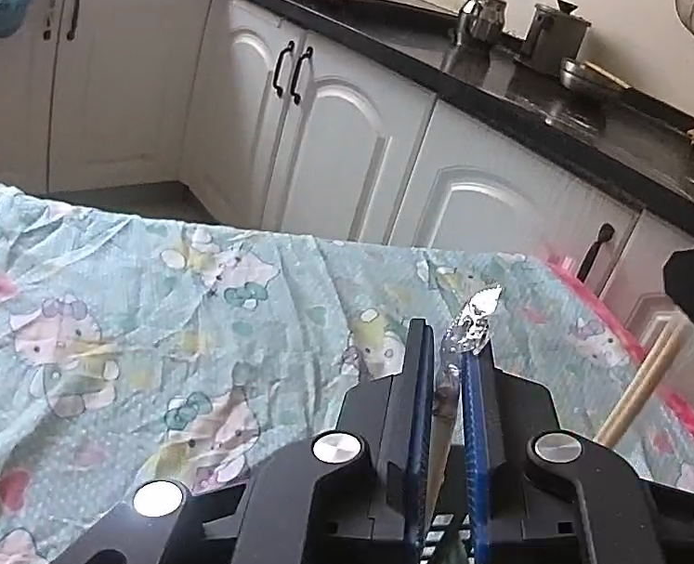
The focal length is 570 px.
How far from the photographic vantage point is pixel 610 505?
66 mm

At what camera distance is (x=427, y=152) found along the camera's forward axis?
93.1 cm

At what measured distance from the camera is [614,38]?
1125mm

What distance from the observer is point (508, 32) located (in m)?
1.317

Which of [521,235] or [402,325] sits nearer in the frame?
[402,325]

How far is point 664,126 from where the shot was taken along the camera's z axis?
1019 mm

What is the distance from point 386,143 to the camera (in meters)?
1.000

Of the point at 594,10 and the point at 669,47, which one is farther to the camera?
the point at 594,10

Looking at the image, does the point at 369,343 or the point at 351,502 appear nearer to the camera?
the point at 351,502

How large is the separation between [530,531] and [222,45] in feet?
4.839

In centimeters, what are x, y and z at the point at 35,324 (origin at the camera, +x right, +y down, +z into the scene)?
(-25.8, 4.2, 42.3)

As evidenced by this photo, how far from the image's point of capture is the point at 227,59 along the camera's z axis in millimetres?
1350

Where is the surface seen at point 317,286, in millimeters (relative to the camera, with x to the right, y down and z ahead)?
(-30, 5, 573)

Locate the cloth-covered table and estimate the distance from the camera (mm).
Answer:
(72,356), 410 mm

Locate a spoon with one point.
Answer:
(439, 456)

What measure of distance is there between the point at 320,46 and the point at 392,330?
0.757 m

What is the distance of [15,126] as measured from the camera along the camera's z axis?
4.006 ft

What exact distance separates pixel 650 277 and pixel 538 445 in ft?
2.316

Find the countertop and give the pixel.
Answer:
[629, 114]

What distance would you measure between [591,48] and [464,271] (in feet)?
2.784
